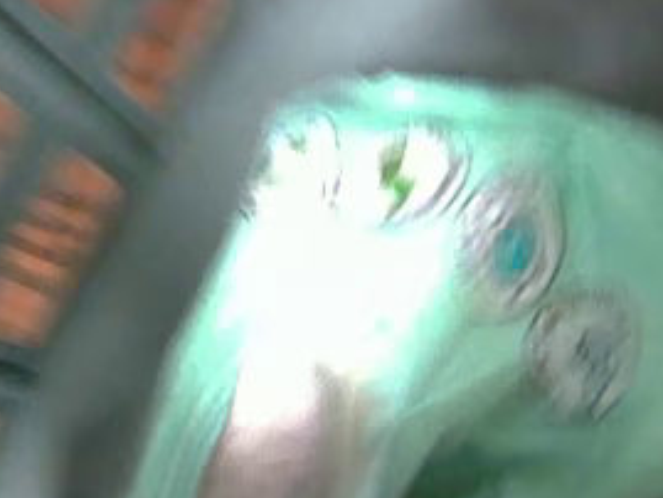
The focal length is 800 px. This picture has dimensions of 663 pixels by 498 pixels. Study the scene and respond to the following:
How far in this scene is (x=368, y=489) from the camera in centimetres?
8.7

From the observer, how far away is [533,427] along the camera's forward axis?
0.313 feet

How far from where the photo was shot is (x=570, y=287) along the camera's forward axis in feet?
0.315

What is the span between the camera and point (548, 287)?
0.312ft

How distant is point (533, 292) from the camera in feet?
0.310

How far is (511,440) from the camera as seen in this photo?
9.5 cm

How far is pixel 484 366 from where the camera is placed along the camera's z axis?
0.302 feet
